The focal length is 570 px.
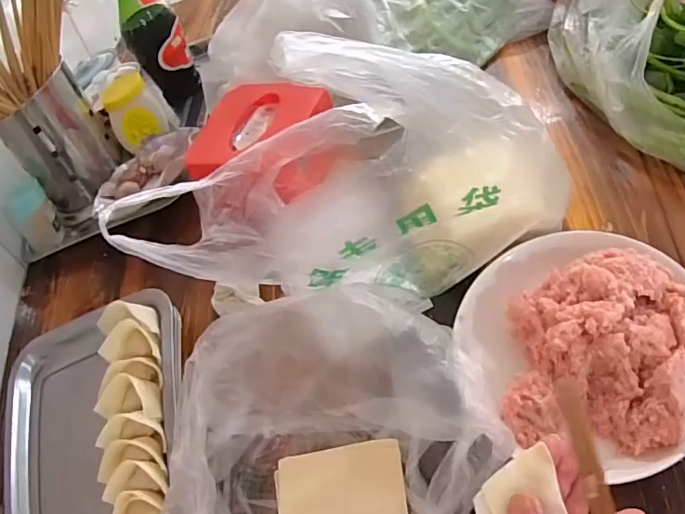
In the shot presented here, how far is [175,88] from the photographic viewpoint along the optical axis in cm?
74.1

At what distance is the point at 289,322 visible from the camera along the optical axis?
435 millimetres

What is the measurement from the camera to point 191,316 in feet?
1.70

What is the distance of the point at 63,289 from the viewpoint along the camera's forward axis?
1.977 feet

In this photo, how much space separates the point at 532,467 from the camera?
27.7 centimetres

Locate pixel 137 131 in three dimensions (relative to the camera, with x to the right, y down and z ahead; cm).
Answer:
(-25.7, -16.0, 66.3)

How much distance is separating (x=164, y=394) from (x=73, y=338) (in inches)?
6.29

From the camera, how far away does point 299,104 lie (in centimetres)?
54.2

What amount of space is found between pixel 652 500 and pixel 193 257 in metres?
0.35

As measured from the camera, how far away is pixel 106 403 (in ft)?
1.42

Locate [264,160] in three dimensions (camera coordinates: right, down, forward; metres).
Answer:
(-0.066, -0.080, 0.467)

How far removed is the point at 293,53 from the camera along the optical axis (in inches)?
9.86

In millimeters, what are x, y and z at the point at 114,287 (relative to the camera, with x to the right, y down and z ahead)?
(-245, 20, 577)

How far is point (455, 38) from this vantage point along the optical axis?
1.971ft

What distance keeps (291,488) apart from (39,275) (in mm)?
449
